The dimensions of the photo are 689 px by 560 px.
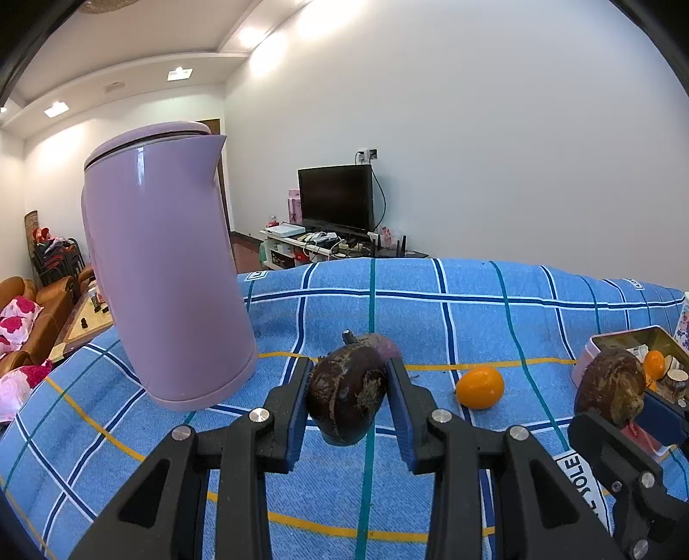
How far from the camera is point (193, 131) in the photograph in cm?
14.1

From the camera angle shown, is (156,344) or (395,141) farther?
(395,141)

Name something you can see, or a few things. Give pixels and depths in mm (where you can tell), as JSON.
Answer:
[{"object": "blue checked cloth", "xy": [473, 310], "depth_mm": 263}, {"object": "loose orange", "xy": [480, 386], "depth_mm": 179}, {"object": "dark bulb", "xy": [346, 398], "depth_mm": 90}, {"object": "purple bulb", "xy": [385, 344]}]

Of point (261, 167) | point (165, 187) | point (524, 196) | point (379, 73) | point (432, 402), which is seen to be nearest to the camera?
point (432, 402)

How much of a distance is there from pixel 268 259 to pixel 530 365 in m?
2.520

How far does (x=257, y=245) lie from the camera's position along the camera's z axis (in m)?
3.396

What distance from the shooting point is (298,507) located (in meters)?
0.121

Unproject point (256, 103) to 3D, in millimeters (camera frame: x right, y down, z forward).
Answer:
(-1113, -2354, 2449)

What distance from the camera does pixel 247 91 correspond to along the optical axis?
8.251 ft

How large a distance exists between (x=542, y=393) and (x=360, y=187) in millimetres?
1634

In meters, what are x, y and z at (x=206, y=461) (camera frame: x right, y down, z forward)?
(-0.044, 0.051, 0.062)

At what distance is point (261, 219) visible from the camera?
3150 millimetres

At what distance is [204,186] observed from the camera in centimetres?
16.0

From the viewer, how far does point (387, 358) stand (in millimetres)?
112

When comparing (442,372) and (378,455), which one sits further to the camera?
(442,372)

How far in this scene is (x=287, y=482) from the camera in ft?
0.448

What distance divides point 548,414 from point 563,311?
0.153m

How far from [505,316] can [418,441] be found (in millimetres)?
244
